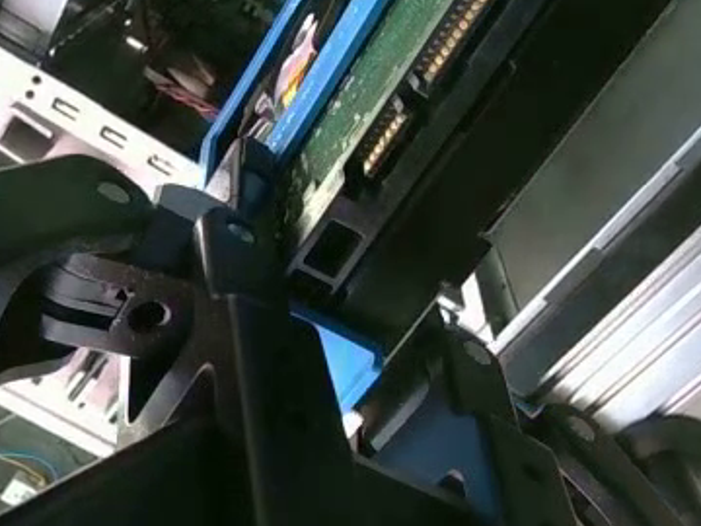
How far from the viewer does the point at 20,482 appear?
1759 millimetres

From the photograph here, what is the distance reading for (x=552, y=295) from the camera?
1.129ft

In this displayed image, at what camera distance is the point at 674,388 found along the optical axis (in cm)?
58.4

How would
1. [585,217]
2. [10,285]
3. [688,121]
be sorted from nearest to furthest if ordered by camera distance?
[10,285]
[688,121]
[585,217]

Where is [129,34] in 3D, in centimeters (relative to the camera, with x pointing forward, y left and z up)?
(39.7, 11.7, 12.1)

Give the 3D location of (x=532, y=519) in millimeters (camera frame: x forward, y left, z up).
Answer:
(92, -21, -30)

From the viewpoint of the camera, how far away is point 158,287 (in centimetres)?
10.9

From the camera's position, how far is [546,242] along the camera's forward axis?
0.40m

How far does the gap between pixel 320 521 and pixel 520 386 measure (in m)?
0.30

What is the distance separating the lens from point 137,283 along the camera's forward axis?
107 mm

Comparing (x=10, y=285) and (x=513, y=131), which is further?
(x=513, y=131)

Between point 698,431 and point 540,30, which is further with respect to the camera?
point 698,431

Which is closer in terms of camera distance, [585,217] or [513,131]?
[513,131]

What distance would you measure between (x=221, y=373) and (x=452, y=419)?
3.9cm

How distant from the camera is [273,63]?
20.2cm

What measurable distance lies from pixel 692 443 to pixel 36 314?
23.15 inches

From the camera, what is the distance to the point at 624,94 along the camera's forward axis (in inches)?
16.72

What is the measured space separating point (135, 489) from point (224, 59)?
36.2 cm

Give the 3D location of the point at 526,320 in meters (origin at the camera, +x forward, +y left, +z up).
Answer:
(0.352, -0.077, -0.025)

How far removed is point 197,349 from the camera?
0.10 metres

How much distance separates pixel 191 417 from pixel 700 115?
28.7 cm

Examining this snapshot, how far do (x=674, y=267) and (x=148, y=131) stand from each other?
1.234 feet

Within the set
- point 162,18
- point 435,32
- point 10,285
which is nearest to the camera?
point 10,285
